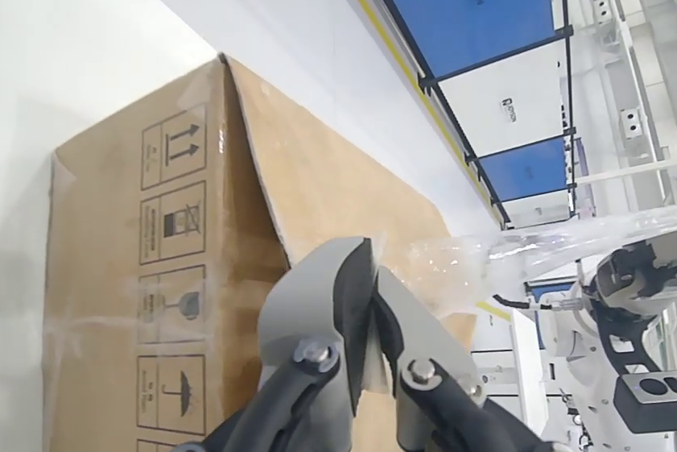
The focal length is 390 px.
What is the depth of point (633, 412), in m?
0.266
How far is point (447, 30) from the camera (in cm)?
256.6
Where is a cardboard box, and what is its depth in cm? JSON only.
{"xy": [185, 202], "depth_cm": 17.2}
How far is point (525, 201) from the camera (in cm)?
516.3
